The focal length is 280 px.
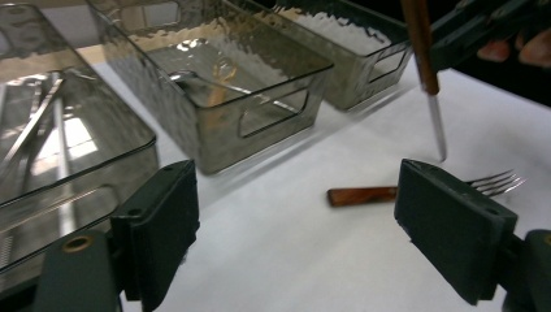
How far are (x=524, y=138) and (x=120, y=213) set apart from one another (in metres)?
0.481

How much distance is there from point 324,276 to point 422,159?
0.189 m

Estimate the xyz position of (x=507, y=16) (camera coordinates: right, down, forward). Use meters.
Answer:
(0.158, -0.096, 0.191)

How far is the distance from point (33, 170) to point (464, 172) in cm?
41.6

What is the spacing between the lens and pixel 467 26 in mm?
202

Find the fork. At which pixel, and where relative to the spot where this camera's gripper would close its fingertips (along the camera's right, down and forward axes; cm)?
[364,194], offset (7.1, 2.7, 14.0)

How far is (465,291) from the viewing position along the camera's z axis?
0.071 metres

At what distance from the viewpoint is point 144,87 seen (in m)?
0.285

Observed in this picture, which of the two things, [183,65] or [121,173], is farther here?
[183,65]

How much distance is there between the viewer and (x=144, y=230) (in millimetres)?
63

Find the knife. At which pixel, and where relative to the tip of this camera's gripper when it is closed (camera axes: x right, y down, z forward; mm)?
(425, 72), offset (111, -75, 112)

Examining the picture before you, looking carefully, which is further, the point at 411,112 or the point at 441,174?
the point at 411,112

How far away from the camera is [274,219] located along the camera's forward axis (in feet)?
0.771

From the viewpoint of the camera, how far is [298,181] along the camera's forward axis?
0.877 feet

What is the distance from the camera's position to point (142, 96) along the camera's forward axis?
30.6 centimetres

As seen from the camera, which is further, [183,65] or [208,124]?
[183,65]

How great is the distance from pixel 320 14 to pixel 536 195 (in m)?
0.402

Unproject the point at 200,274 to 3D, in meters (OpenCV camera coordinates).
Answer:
(-0.052, 0.082, 0.195)

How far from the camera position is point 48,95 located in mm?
300
